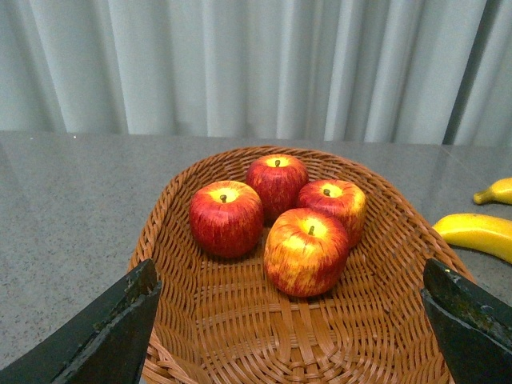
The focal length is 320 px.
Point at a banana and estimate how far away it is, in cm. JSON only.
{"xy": [486, 234], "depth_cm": 33.2}
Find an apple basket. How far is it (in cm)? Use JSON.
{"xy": [226, 327], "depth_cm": 24.4}
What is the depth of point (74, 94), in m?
0.628
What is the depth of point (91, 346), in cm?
6.4
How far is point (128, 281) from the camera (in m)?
0.084
